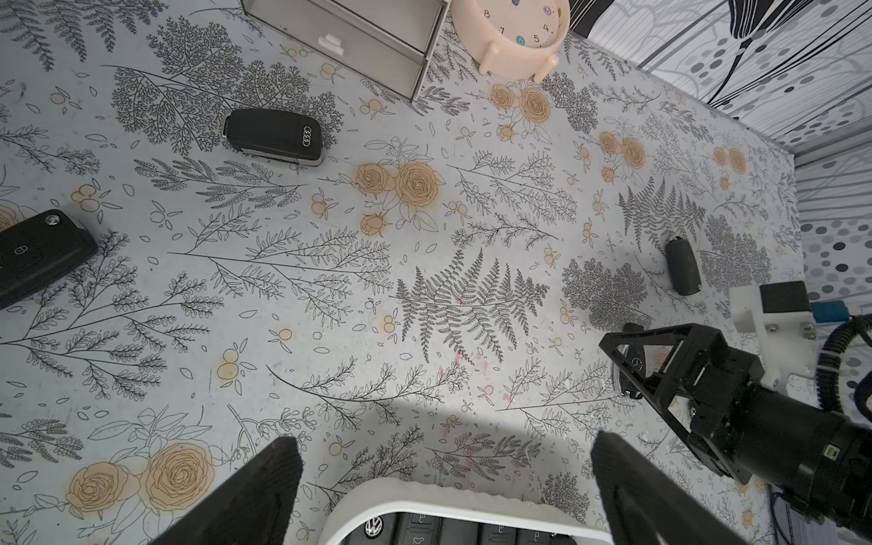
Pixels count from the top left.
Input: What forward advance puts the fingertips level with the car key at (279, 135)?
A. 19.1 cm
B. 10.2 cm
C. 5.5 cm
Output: A. 19.1 cm
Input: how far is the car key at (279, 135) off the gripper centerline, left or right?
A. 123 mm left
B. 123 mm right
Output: A. 123 mm left
